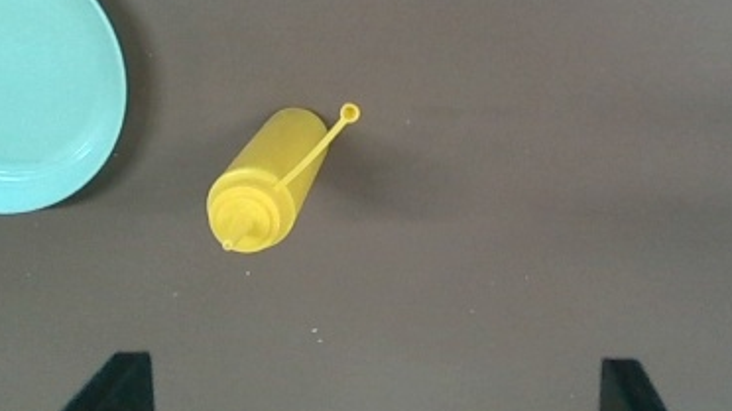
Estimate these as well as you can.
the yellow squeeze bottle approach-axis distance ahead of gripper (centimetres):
22.9
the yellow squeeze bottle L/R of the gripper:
left
